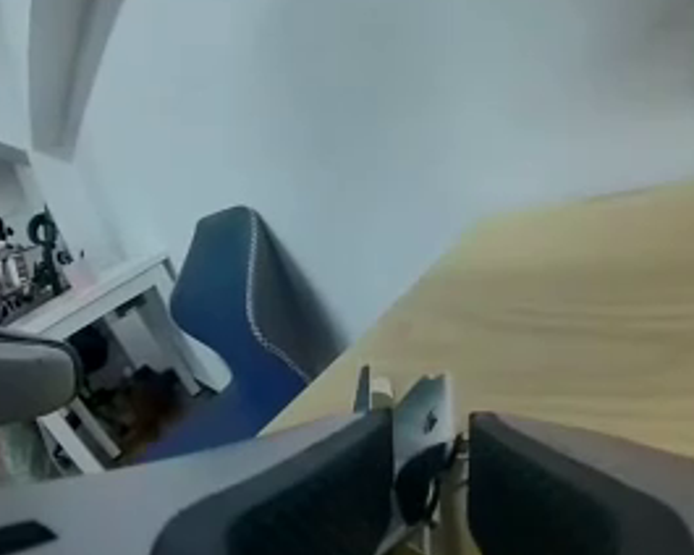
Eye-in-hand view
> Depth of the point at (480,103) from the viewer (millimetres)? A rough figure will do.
It's about 342 millimeters away.
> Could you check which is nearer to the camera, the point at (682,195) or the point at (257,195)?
The point at (682,195) is the nearer one.
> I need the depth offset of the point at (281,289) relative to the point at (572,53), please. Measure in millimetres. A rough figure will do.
It's 521 millimeters farther away.
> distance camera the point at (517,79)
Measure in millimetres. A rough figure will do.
Approximately 304 millimeters.
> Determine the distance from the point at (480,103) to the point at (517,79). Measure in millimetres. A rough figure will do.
46 millimeters or so.
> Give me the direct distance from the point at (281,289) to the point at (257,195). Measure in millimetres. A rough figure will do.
186 millimeters or so.
